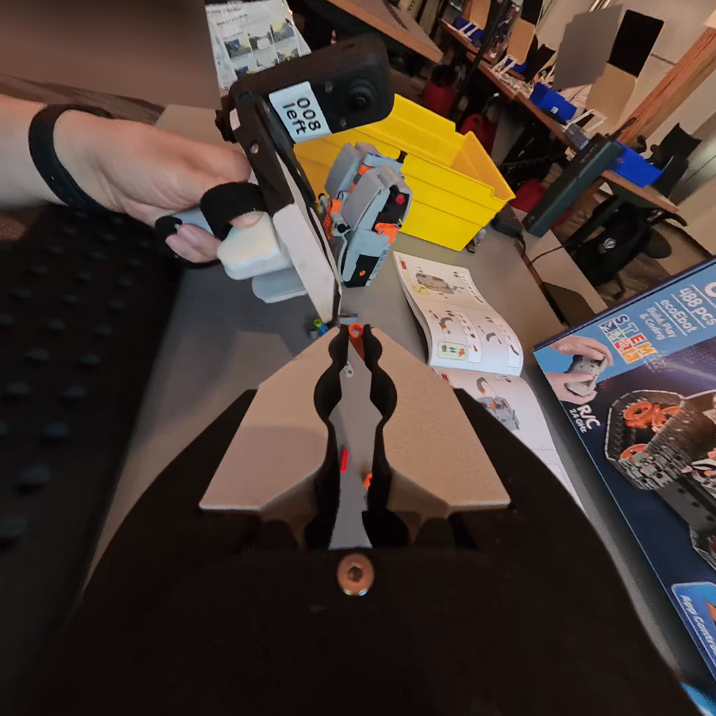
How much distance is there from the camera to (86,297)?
0.668 feet

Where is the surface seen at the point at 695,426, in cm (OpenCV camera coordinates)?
(27.2, 5.5, 25.1)

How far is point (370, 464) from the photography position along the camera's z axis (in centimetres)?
23.3

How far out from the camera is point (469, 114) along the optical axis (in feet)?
10.883

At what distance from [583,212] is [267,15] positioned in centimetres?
382.1

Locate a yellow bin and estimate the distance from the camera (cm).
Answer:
[444, 183], 38.6 cm

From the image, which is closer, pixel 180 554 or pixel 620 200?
pixel 180 554

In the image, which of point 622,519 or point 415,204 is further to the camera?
point 415,204

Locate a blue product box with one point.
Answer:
(655, 418)

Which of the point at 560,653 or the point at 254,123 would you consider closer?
the point at 560,653

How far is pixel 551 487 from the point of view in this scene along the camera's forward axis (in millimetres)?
67

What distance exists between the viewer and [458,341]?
12.76 inches

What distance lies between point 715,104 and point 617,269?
179.73 inches

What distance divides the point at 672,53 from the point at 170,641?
23.508 ft

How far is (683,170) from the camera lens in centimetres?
223.8

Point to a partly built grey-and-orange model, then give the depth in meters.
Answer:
(363, 220), 0.270 meters

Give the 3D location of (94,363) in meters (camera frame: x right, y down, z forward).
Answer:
(-0.152, 0.003, 0.184)

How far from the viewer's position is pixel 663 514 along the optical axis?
24.8 cm

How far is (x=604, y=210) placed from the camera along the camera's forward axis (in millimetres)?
1995

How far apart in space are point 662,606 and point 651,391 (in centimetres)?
17.4
